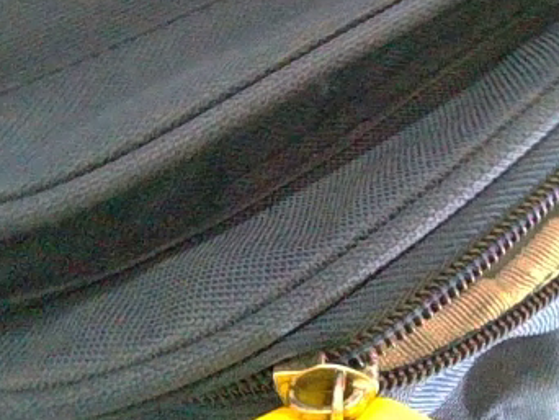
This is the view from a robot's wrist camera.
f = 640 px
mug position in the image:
no mug visible
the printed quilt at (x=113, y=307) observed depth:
not in the image
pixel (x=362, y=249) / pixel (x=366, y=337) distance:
1.3 cm
